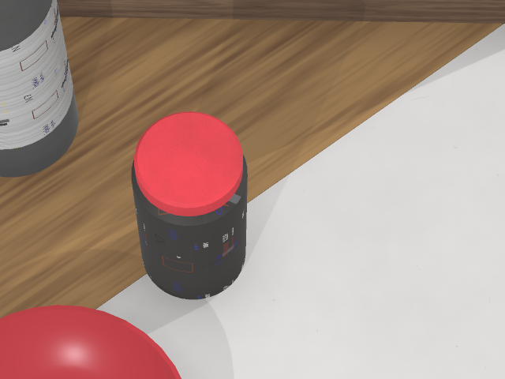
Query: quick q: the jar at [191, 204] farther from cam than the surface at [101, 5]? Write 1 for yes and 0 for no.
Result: 0
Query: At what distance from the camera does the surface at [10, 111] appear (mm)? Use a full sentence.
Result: The camera sees the surface at [10, 111] at a depth of 890 millimeters.
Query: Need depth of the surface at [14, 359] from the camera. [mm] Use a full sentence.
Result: The surface at [14, 359] sits 893 millimeters from the camera.
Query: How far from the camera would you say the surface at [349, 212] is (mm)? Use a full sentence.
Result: From where the picture was taken, the surface at [349, 212] is about 960 millimeters away.
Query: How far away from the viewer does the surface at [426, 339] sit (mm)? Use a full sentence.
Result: From the viewpoint of this photo, the surface at [426, 339] is 920 millimeters away.
